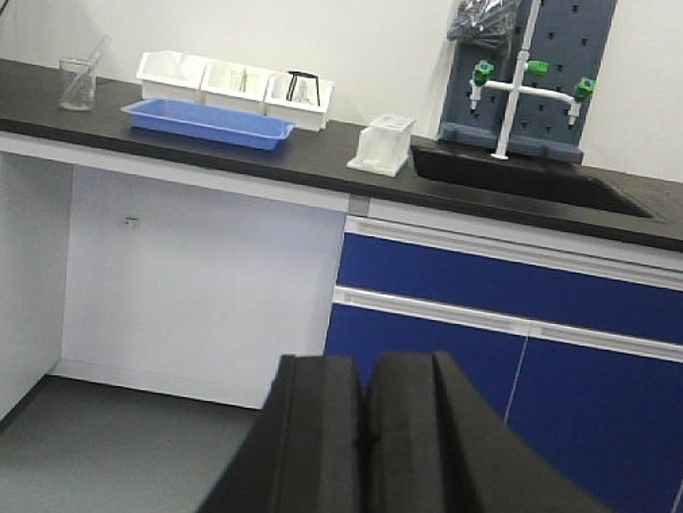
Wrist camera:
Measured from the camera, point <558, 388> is 133 centimetres away.
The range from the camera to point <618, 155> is 187 centimetres.
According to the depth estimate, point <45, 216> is 151 centimetres from the camera.
